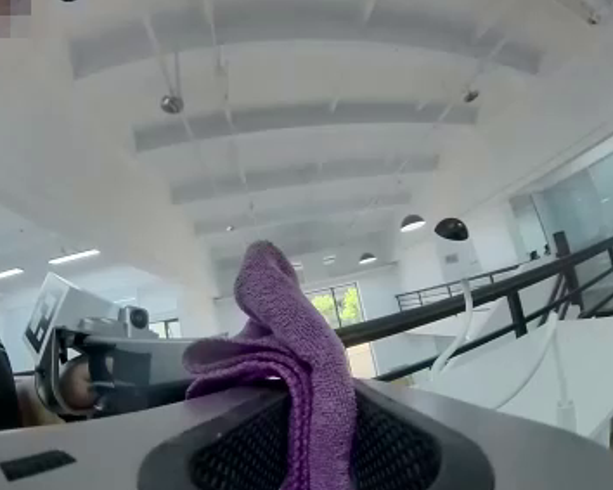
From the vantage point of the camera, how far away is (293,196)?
19.092 ft

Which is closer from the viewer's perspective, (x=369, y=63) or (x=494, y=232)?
(x=369, y=63)

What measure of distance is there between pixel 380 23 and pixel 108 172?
372.1 cm

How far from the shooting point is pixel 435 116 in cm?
414.9

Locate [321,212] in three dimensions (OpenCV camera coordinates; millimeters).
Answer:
(357, -810, 6378)

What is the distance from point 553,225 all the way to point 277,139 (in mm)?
6233

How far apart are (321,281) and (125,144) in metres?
5.984

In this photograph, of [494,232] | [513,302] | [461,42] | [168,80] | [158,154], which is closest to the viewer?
[513,302]

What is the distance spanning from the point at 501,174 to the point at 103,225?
6548 mm

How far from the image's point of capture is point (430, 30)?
7.989 feet

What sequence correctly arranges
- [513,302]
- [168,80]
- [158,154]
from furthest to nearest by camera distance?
[158,154] → [168,80] → [513,302]

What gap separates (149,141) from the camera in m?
3.409

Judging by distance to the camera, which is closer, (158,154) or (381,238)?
(158,154)

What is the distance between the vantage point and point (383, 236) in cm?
793.0

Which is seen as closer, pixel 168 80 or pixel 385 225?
pixel 168 80

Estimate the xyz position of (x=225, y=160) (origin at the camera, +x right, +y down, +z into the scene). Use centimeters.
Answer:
(-139.9, -147.0, 436.6)

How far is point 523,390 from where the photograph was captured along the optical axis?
21.83 inches

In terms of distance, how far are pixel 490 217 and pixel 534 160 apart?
62.01 inches

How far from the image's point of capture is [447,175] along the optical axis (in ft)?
18.565

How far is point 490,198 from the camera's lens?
4.612 m

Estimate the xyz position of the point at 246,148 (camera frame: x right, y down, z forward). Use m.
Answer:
(-1.005, -1.621, 4.218)

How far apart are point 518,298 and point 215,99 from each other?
3.781m

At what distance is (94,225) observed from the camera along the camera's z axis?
2.708 meters
